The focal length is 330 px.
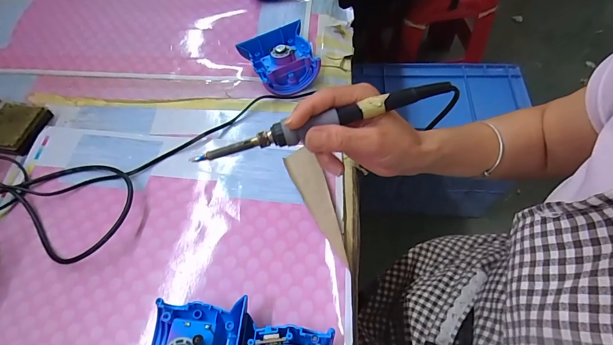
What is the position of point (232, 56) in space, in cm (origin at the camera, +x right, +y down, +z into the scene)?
(-11.0, -17.1, 49.1)

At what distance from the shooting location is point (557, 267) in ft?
0.692

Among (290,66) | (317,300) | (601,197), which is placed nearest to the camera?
(601,197)

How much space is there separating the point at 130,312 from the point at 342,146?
0.846 ft

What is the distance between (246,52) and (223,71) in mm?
51

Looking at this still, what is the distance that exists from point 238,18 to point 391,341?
51.6cm

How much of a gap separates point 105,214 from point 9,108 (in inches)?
8.35

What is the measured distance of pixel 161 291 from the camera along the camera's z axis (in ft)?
1.072

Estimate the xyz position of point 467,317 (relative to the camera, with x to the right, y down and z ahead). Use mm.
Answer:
(181, 162, 373)

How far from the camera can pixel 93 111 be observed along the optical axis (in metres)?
0.448

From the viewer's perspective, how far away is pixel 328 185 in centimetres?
35.7

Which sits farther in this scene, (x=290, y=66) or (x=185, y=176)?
(x=290, y=66)

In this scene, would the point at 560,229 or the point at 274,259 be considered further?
the point at 274,259

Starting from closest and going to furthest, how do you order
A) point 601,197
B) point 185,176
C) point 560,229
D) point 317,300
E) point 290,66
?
1. point 601,197
2. point 560,229
3. point 317,300
4. point 185,176
5. point 290,66

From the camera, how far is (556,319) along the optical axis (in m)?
0.194

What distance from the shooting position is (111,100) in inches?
17.94

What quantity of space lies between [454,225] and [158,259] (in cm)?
103.3

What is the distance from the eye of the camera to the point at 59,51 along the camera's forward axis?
0.502 m

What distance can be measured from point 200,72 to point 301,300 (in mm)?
349

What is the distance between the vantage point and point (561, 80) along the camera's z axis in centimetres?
142.7

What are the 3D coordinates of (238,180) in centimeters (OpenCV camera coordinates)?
(-7.8, 0.9, 38.3)

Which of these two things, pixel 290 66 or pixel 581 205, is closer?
pixel 581 205

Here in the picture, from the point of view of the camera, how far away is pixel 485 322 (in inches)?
12.94
